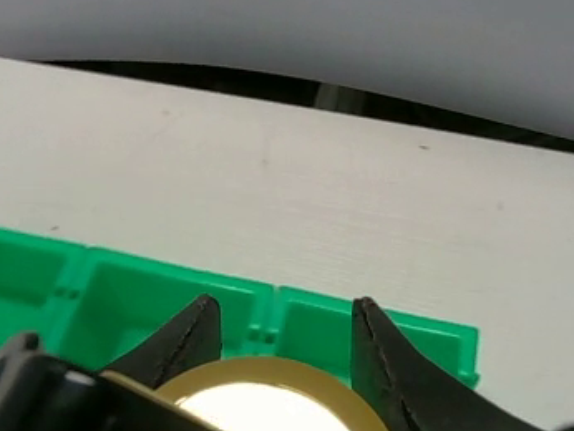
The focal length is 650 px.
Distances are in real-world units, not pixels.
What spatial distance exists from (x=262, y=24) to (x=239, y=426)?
1.712 feet

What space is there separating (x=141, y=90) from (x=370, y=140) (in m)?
0.213

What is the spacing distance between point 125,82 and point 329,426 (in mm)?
564

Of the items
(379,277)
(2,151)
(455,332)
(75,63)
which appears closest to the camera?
(455,332)

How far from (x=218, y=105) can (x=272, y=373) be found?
0.512 meters

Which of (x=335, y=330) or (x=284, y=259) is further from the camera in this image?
(x=284, y=259)

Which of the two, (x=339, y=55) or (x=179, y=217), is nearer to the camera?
(x=179, y=217)

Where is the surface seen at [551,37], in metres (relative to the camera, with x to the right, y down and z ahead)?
(0.201, -0.135, 0.488)

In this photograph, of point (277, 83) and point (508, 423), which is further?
point (277, 83)

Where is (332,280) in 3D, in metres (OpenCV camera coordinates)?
(0.034, 0.049, 0.478)

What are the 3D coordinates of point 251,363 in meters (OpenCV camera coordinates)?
(-0.005, 0.021, 0.090)

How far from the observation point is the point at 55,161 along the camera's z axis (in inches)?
21.85

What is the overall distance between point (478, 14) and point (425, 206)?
152 millimetres

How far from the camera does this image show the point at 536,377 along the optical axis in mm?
429

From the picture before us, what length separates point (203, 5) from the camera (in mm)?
568

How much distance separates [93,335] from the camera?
1.355 ft

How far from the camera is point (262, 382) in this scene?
0.286 feet

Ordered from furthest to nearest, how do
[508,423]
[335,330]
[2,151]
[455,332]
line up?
[2,151] > [335,330] > [455,332] > [508,423]

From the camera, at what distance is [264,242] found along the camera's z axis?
1.638 feet

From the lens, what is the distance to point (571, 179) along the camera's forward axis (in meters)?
0.522

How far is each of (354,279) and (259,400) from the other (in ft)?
1.305

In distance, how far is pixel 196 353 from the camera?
11.6 centimetres

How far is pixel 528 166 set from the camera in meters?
0.531
